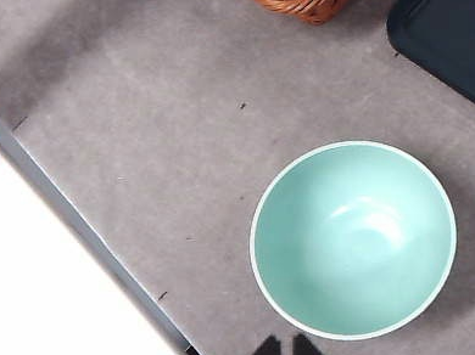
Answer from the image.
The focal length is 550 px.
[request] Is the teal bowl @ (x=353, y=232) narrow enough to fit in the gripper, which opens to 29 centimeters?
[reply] yes
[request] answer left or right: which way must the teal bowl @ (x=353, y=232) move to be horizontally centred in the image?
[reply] left
